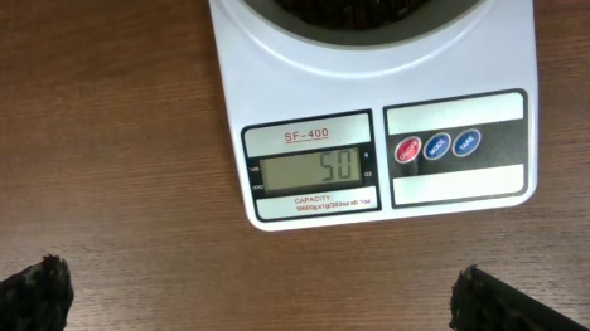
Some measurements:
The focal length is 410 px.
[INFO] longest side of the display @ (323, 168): 5.2 cm
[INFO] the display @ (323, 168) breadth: 1.7 cm
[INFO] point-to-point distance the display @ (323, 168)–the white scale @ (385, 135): 3.6 cm
